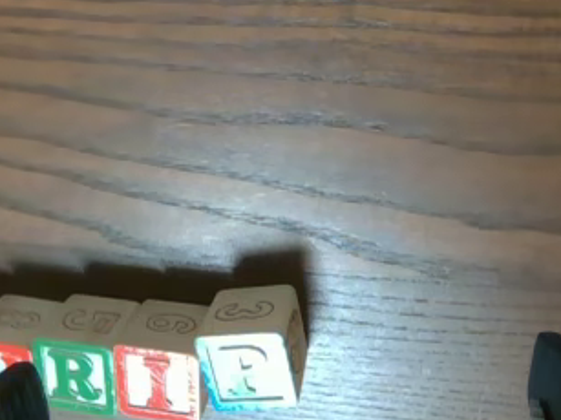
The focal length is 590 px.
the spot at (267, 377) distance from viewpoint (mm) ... 196
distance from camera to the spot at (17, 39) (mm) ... 197
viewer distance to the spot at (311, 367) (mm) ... 229
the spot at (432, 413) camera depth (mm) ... 227
